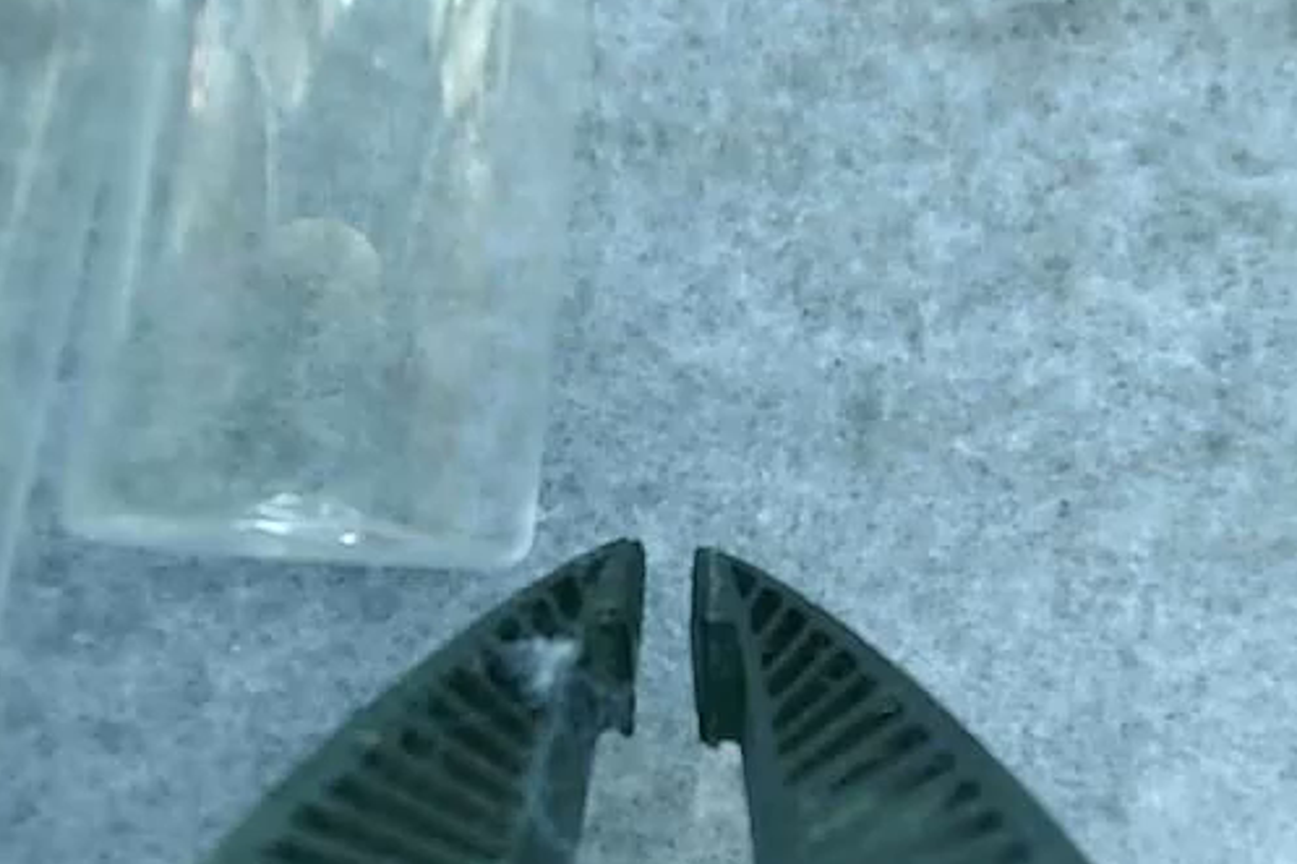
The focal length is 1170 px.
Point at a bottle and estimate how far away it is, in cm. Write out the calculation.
Position in the image: (317, 364)
Edge pixels: (142, 113), (567, 162)
Size in pixels = sqrt((567 - 142)^2 + (162 - 113)^2) = 428 px
Real size: about 4.8 cm
Distance = focal length * real size / size in pixels = 1170 * 4.8 / 428 = 13.1 cm
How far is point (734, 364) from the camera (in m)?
0.137
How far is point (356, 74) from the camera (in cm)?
13.7
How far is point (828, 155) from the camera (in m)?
0.141
